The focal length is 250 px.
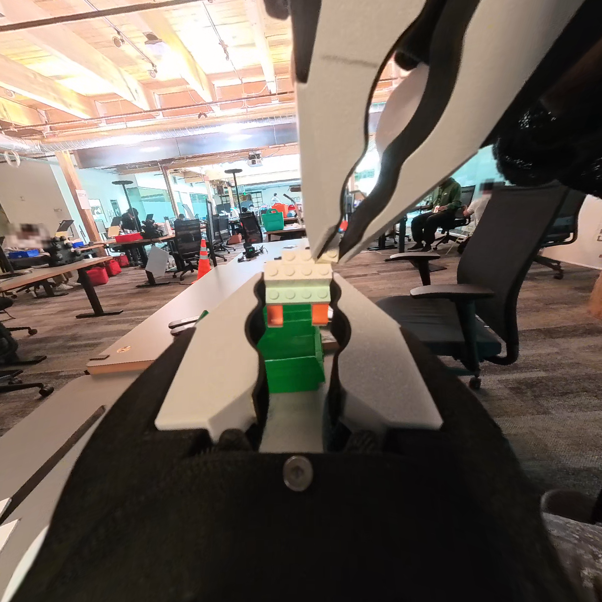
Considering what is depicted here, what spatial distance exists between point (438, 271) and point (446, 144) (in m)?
3.81

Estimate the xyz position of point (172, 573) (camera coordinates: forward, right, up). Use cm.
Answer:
(3.9, -2.0, -4.2)

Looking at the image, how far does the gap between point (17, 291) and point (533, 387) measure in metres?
7.56

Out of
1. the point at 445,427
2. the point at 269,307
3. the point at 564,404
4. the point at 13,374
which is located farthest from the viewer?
the point at 13,374

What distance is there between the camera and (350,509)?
0.149 feet

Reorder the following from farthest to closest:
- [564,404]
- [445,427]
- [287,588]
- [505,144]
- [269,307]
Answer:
[564,404] → [505,144] → [269,307] → [445,427] → [287,588]

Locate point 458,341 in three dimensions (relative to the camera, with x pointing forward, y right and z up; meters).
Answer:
(0.933, 0.581, -0.149)

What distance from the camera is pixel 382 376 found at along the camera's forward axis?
0.07 m

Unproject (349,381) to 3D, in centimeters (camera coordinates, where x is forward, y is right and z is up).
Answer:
(7.4, 1.4, -2.3)

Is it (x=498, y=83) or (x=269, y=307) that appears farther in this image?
(x=269, y=307)

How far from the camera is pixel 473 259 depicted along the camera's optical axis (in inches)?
45.03

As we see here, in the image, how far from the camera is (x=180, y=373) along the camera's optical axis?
75 millimetres

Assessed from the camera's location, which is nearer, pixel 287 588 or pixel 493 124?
pixel 287 588

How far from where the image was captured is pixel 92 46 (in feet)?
11.96

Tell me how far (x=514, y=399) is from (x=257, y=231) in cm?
409.2

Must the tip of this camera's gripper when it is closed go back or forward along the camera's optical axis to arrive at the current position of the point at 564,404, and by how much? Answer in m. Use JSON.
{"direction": "forward", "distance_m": 1.065}

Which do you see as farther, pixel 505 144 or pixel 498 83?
pixel 505 144

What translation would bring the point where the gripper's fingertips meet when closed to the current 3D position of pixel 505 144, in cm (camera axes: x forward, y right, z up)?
(4.0, 15.5, 10.4)

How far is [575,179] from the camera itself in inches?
7.42

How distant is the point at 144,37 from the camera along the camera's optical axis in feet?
11.70

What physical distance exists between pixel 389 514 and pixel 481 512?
18 mm

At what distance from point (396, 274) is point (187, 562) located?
12.187 ft

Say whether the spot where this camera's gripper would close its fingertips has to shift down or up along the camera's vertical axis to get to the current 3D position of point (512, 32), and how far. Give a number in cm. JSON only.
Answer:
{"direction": "up", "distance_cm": 5.5}

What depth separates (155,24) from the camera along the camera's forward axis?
2.98m

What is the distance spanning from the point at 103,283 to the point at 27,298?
3.582 ft

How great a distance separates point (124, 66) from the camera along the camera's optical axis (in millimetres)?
4188

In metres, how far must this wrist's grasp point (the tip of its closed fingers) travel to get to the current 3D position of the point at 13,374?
2.94
